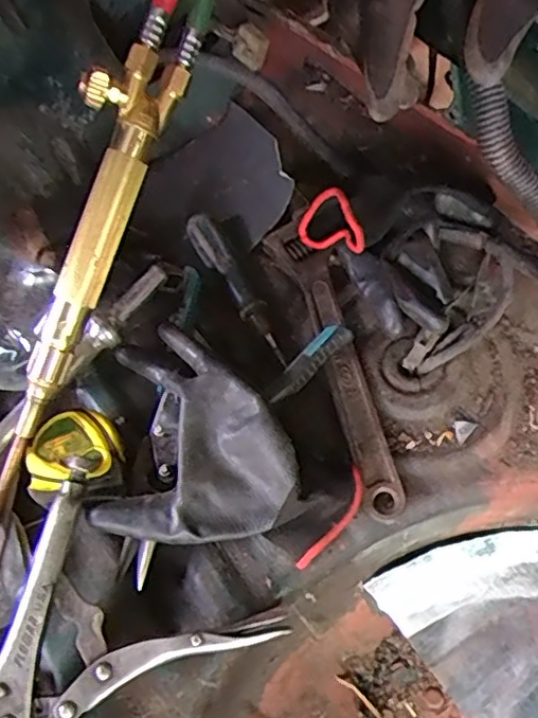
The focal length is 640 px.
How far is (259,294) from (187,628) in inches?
9.96

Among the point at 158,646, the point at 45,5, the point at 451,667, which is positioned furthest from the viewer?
the point at 451,667

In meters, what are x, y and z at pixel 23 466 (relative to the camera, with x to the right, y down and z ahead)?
(-0.171, 0.075, 0.447)

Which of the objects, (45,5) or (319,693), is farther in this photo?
(319,693)

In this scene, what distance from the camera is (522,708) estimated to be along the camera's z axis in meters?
0.494

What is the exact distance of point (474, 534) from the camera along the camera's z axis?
1.735 feet

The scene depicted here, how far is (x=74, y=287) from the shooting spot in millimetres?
417

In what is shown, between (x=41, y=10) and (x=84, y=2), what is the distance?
5.5 centimetres

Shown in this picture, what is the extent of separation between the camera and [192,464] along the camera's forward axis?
423 millimetres

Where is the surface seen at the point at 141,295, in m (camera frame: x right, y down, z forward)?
(-0.096, -0.047, 0.482)

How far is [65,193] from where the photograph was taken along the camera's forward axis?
558 mm

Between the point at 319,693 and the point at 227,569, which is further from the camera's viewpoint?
the point at 319,693

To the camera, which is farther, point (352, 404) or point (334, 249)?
point (334, 249)

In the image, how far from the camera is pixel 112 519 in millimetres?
422

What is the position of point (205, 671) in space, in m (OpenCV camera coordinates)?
(-0.041, 0.205, 0.420)

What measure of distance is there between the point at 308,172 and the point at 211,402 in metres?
0.277

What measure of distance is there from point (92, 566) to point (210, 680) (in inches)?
4.36

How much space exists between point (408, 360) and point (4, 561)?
0.325 metres

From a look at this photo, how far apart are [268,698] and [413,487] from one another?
0.724 ft

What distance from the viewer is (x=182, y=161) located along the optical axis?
597 millimetres

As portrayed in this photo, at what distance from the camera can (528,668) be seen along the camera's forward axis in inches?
19.94

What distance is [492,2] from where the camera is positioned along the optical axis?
0.278 m

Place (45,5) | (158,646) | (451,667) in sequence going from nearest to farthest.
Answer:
(158,646) < (45,5) < (451,667)
